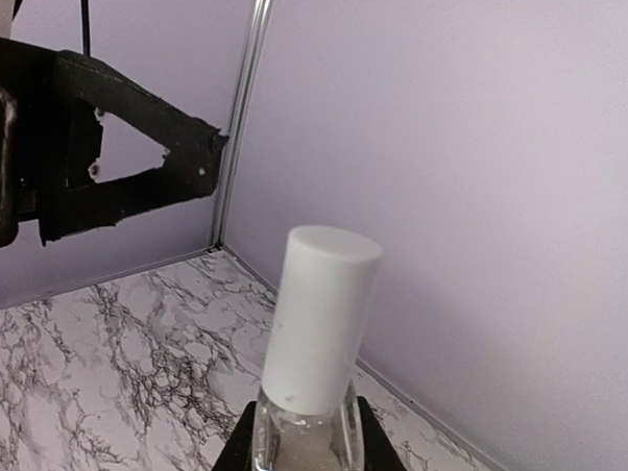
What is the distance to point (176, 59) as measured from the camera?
64.7cm

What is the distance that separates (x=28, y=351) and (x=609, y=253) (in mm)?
942

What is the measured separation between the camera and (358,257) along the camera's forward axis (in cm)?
5.2

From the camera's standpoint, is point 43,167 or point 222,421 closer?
point 43,167

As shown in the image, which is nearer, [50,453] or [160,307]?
[50,453]

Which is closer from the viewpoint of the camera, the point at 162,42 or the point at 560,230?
the point at 560,230

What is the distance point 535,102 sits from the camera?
16.97 inches

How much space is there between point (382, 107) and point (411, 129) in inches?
2.76

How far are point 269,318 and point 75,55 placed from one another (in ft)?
2.308

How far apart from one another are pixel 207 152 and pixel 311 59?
687 millimetres

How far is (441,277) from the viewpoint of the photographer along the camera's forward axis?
586mm

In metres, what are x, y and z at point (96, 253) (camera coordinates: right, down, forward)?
(-0.479, 0.041, 0.693)

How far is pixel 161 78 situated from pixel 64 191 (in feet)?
2.174

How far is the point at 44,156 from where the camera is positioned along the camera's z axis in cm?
9.9

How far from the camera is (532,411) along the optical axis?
49.3 cm

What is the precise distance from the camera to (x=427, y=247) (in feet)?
1.951

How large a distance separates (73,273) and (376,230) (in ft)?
2.110

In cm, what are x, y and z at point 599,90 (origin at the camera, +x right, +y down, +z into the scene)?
(39.7, -19.8, 36.1)

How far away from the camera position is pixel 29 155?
0.098 m

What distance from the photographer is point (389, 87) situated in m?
0.584

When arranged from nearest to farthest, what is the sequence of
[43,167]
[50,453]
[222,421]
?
1. [43,167]
2. [50,453]
3. [222,421]

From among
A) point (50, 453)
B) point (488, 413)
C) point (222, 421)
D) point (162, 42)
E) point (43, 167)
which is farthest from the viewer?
point (162, 42)

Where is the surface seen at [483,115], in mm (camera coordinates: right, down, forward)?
(262, -184, 490)
